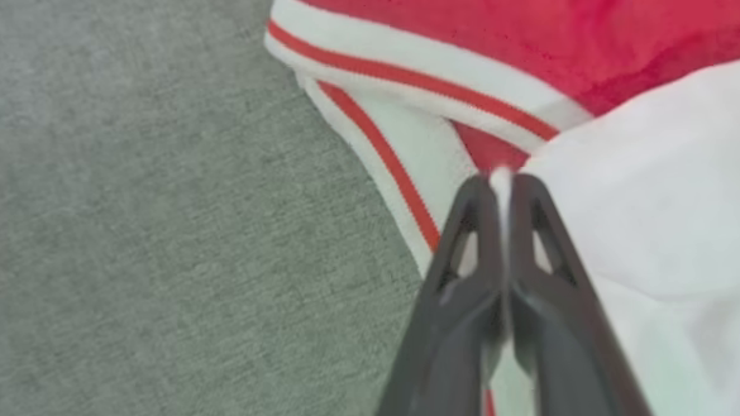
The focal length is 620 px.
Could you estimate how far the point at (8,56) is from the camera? 17.8 centimetres
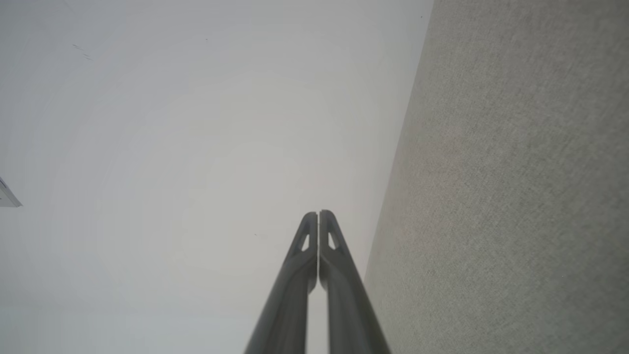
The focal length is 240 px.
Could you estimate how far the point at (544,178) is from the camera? 13.6 centimetres
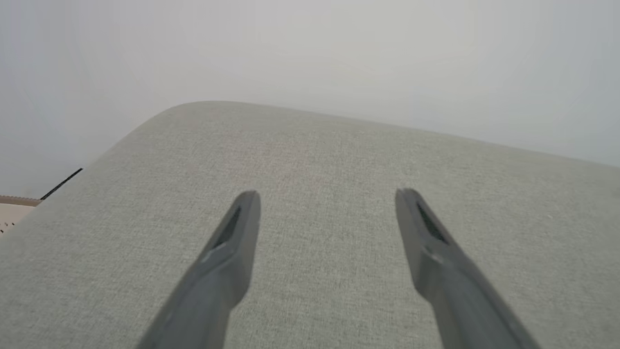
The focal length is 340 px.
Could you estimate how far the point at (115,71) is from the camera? 65.4 centimetres
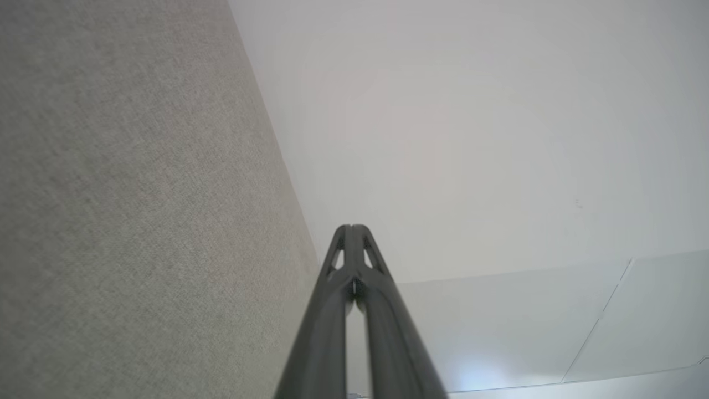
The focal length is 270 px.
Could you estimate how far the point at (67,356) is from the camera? 11.5 centimetres
